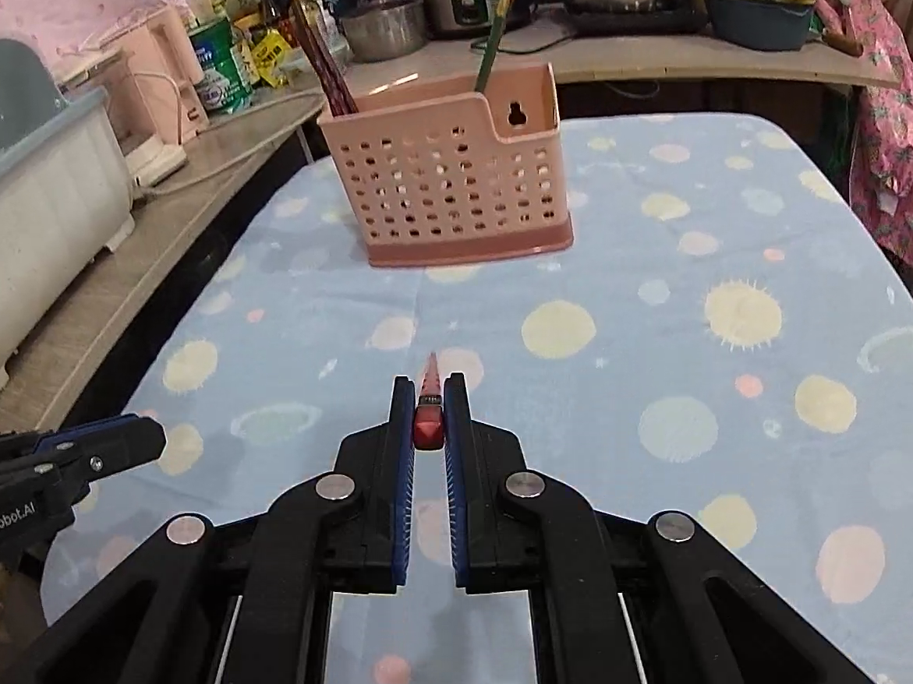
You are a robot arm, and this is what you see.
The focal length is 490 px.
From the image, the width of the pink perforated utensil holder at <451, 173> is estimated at 0.179 metres.
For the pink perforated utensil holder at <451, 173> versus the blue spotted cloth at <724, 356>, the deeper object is the pink perforated utensil holder.
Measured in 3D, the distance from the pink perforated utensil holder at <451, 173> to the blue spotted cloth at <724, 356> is 0.240 metres.
